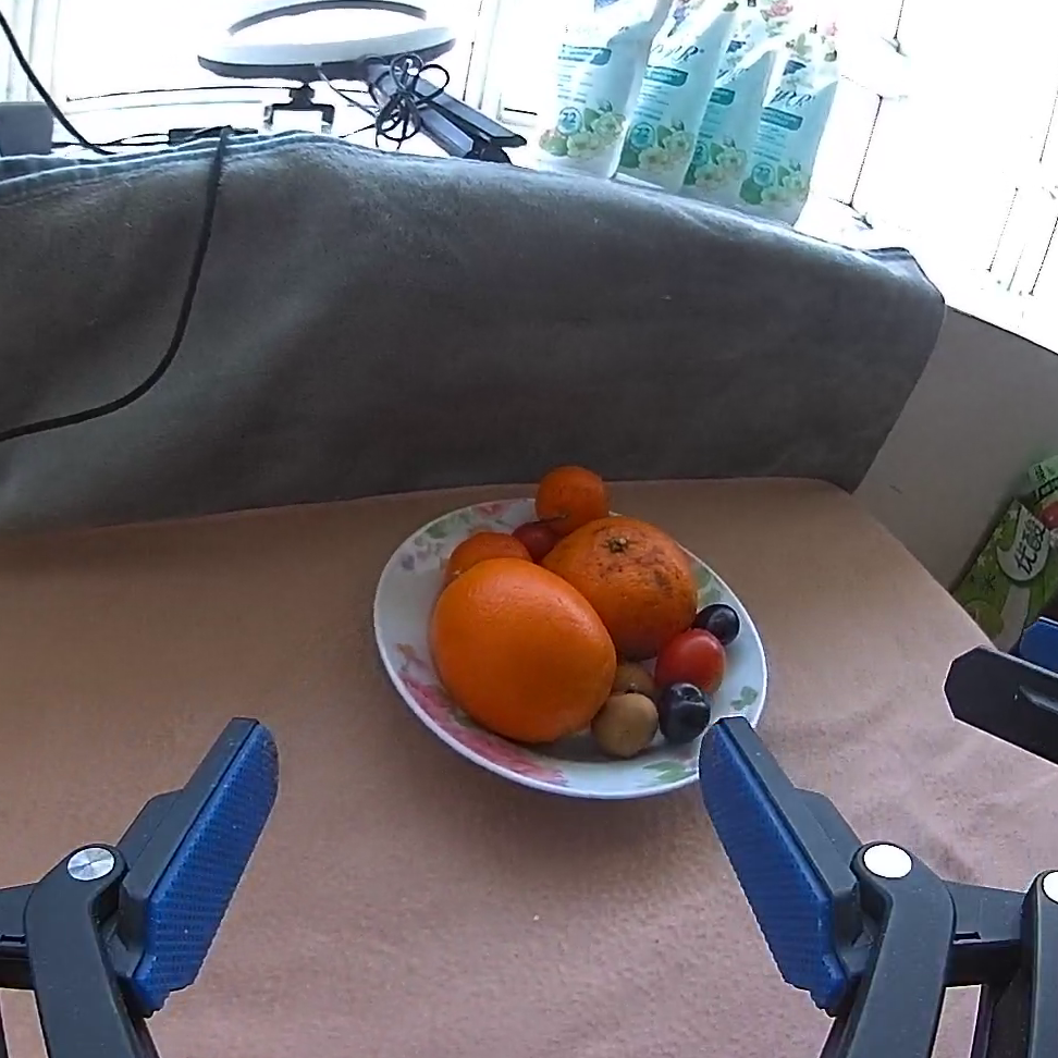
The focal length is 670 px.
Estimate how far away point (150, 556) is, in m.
0.310
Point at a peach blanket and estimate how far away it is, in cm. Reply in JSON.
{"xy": [64, 698], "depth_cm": 24.1}
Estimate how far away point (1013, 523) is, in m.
0.632
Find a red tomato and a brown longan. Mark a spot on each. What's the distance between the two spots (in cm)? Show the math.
Red tomato: at (687, 661), depth ≈ 27.2 cm
Brown longan: at (617, 726), depth ≈ 25.2 cm
Difference in the image plane ≈ 4.0 cm
Depth difference = 27.2 − 25.2 = 2.0 cm
Total distance = √(difference in the image plane² + depth difference²) = √(4.0² + 2.0²) = 4.5 cm
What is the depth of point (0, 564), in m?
0.282
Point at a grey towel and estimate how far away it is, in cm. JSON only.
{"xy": [306, 317], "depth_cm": 27.1}
